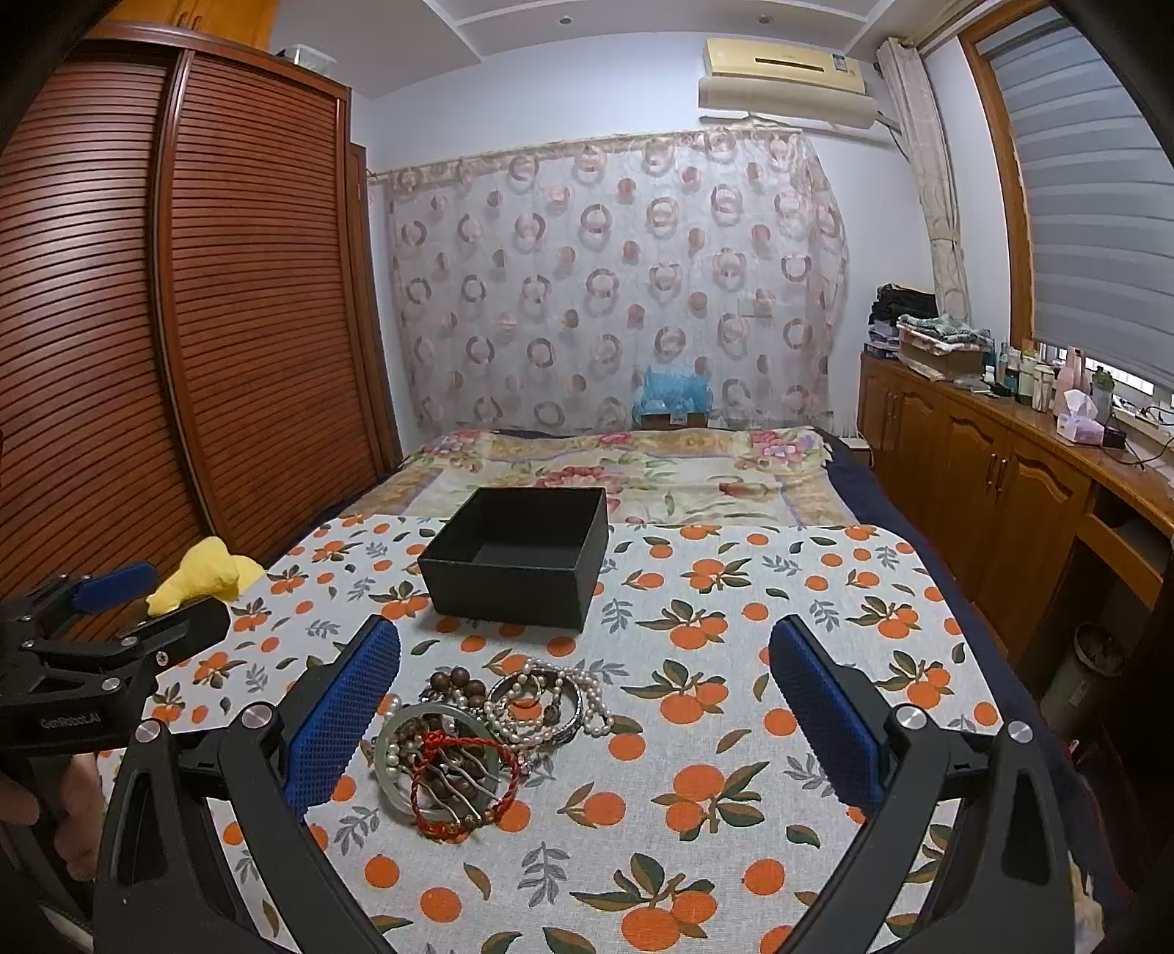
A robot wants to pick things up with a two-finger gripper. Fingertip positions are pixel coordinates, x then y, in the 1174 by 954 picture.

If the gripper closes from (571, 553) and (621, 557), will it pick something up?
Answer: Yes

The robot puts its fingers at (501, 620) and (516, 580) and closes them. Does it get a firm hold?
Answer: Yes

